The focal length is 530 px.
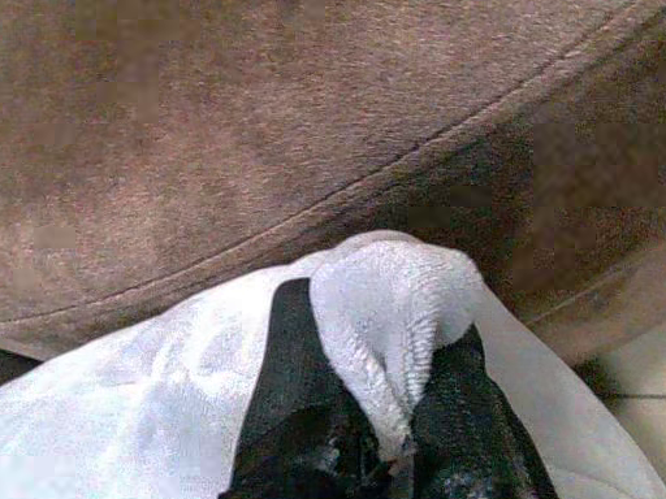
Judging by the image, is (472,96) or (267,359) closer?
(267,359)

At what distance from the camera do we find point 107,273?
0.613 ft

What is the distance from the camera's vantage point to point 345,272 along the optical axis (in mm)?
72

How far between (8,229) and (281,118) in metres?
0.121

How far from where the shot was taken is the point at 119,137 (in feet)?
0.581

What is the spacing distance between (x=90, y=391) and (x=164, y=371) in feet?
0.104

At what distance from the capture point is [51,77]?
7.60 inches

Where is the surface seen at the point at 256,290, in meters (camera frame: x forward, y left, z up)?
(0.124, 0.018, -0.010)

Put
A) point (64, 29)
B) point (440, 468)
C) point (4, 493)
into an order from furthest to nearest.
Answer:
point (64, 29) → point (4, 493) → point (440, 468)

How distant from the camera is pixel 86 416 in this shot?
124 millimetres

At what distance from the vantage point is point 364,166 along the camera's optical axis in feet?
0.497

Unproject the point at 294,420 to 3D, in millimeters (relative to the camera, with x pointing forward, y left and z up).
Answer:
(62, 5, -20)

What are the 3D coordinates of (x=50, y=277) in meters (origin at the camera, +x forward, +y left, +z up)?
(0.198, 0.107, -0.011)

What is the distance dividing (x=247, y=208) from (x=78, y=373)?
0.067 metres

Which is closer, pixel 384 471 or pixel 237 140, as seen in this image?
pixel 384 471

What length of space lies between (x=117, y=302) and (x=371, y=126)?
0.370ft

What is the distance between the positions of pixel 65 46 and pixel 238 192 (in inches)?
3.59

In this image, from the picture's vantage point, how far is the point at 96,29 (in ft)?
0.599

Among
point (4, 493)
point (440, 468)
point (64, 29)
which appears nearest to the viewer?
point (440, 468)

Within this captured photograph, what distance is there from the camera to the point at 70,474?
0.389 feet

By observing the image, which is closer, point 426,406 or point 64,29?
point 426,406

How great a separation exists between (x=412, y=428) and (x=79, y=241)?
0.161 meters

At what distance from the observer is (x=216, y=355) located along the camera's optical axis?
0.342ft
